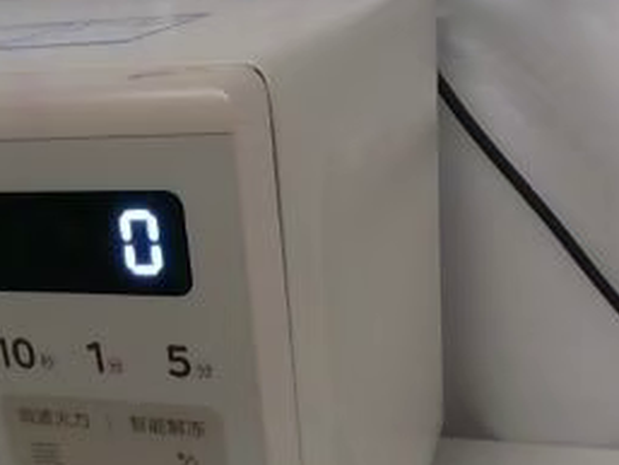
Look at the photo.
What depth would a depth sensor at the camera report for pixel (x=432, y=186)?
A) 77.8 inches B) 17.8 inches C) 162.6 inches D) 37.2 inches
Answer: B
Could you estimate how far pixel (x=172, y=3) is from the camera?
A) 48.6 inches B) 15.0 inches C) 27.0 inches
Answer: B
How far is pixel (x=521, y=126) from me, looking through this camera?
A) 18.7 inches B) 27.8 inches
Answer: A
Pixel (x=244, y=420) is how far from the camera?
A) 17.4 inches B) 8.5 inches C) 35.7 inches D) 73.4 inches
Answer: B
